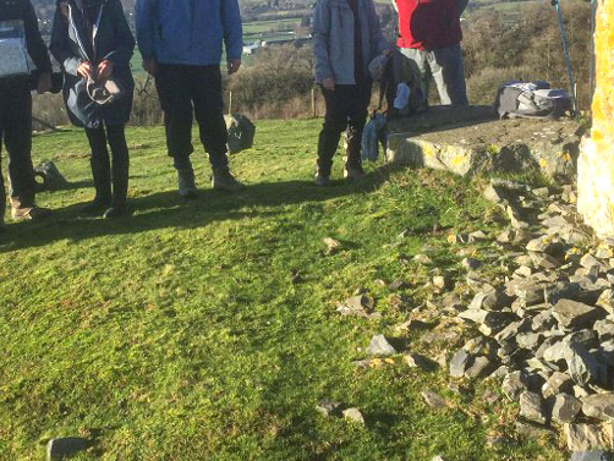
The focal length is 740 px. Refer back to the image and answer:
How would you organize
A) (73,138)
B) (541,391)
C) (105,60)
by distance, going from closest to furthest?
(541,391) → (105,60) → (73,138)

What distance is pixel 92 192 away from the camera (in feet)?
33.4

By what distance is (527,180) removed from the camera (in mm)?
7972

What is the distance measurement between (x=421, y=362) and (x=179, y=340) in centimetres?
179

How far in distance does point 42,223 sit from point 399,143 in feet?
14.0

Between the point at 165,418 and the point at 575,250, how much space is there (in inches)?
145

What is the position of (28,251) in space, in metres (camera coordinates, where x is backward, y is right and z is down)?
(-7.51, -2.90, 0.22)

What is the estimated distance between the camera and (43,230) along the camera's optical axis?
26.6 feet

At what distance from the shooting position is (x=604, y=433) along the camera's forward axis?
4.23m

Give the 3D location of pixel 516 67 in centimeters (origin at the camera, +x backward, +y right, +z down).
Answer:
(-3124, 877, -687)

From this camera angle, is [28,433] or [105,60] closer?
[28,433]

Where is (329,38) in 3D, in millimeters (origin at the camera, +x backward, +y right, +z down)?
(-7992, 251, -2119)

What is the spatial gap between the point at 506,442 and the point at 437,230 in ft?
10.3

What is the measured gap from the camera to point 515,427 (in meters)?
4.43

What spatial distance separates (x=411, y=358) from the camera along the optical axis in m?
5.11

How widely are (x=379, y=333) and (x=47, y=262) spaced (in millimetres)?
3549

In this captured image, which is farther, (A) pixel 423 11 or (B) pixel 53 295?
(A) pixel 423 11

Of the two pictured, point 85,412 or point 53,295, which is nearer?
point 85,412

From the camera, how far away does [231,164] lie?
1085 cm

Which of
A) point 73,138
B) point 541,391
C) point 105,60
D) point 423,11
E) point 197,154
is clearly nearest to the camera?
point 541,391

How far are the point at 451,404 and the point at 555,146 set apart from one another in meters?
4.28

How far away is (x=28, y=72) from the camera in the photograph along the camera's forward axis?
7.69m

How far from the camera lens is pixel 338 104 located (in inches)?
329
